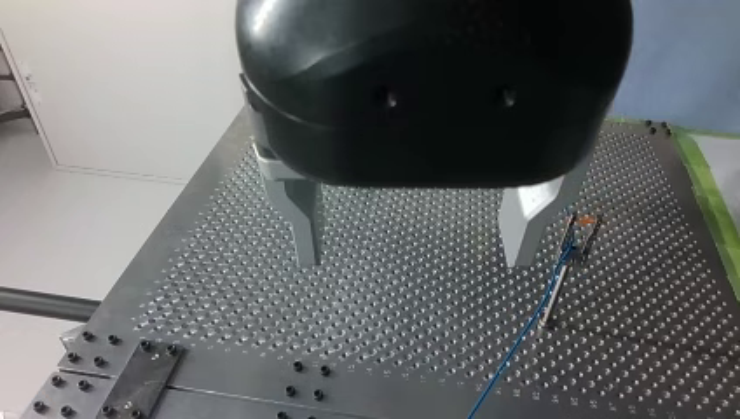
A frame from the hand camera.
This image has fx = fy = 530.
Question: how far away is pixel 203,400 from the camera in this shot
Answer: 54.6 cm.

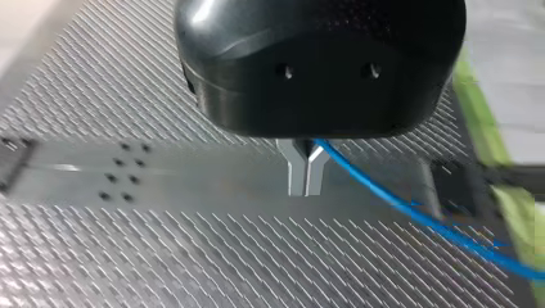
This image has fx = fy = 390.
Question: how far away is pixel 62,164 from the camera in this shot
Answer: 54.7 cm.

